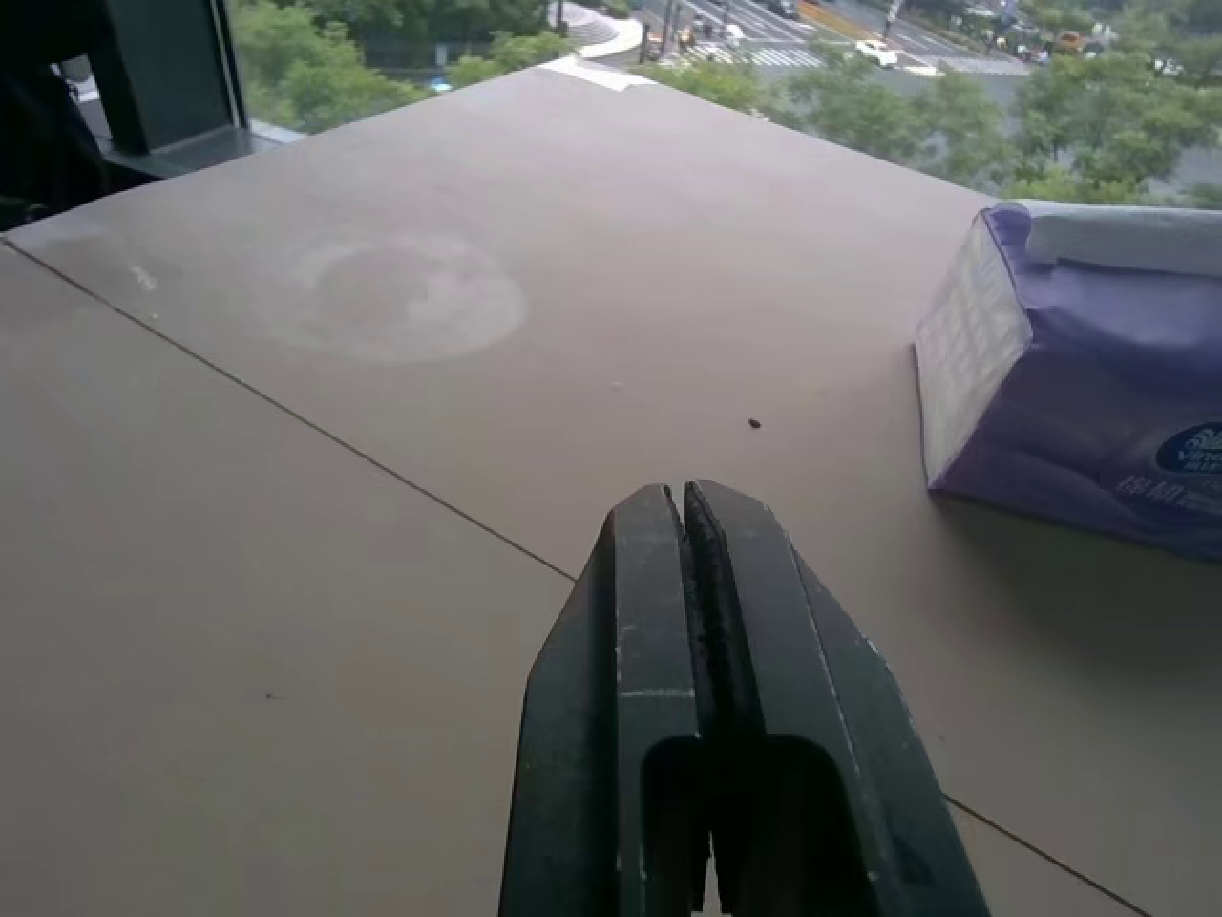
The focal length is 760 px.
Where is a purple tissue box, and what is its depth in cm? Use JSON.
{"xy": [1089, 375], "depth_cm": 21.6}
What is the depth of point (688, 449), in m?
0.254
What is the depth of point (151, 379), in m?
0.244
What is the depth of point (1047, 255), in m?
0.257
